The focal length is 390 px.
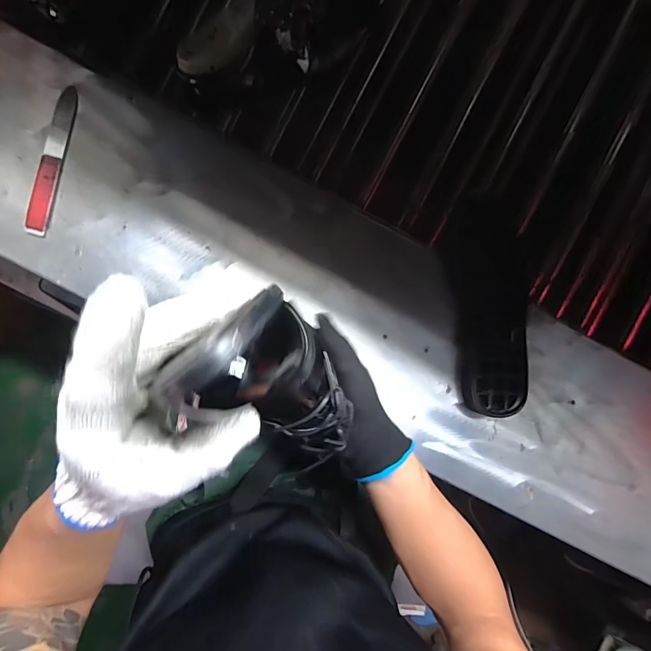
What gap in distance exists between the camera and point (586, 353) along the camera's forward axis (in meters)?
0.481

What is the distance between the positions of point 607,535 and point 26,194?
0.803 meters

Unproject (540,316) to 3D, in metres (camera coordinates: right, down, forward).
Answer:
(0.262, -0.006, 0.501)

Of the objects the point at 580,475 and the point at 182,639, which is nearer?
the point at 182,639

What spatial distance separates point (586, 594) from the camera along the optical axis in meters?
0.872

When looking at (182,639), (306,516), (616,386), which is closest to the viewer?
(182,639)

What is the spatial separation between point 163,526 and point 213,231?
0.384m

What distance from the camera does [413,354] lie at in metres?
0.465

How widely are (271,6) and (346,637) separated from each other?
1.910 feet

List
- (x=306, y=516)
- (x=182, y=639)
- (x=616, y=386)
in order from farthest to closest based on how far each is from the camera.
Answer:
(x=616, y=386) → (x=306, y=516) → (x=182, y=639)

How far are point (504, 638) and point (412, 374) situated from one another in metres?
0.262

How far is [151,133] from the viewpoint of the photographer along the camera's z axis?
0.442m

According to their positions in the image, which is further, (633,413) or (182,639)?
(633,413)

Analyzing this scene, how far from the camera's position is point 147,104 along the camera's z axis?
1.463 ft

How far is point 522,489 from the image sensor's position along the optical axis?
473 mm

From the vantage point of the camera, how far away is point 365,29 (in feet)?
1.627

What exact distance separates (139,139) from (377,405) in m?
0.392

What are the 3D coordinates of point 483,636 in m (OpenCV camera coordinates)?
(0.142, 0.285, 0.339)

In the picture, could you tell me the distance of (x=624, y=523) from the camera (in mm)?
490

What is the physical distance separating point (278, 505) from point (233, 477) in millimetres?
74

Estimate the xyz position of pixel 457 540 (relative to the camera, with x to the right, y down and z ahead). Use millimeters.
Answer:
(132, 219, 383)

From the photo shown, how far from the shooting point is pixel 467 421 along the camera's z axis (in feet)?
1.556
